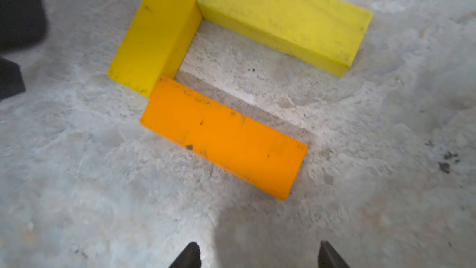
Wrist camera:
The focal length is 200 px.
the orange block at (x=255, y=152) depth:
99 mm
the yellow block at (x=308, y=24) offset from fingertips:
Right 26 mm, up 91 mm, forward 52 mm
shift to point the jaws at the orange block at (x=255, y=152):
Left 1 mm, up 37 mm
